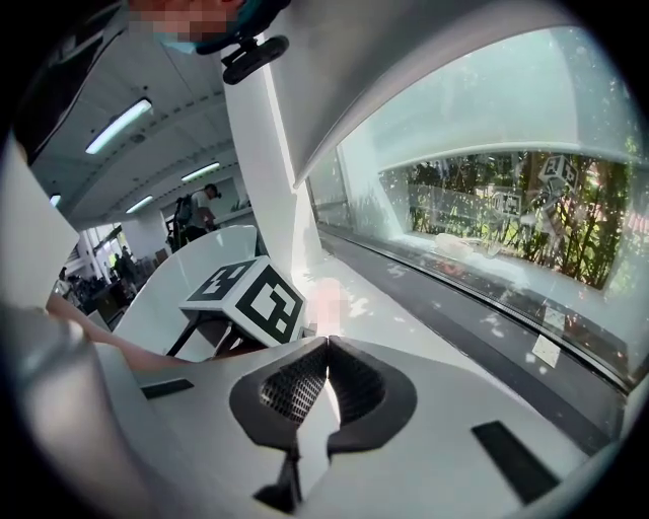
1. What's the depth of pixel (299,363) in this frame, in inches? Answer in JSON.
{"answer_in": 2.9}
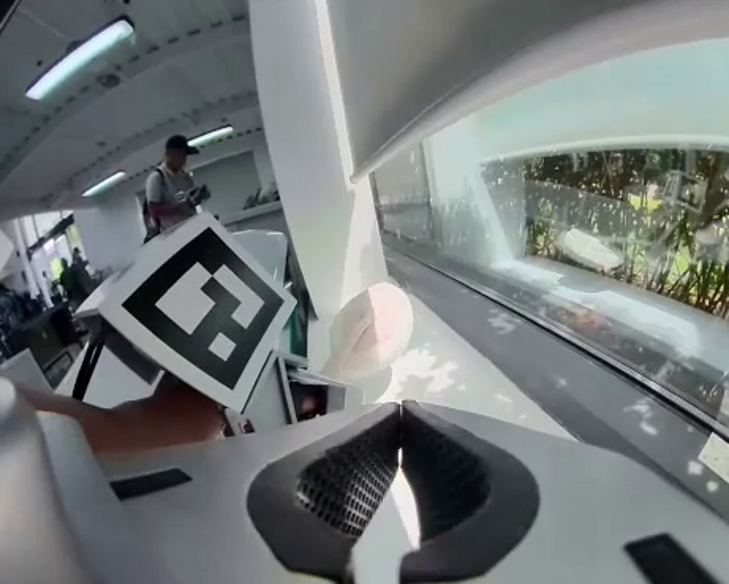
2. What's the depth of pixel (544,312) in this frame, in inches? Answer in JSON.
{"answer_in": 12.3}
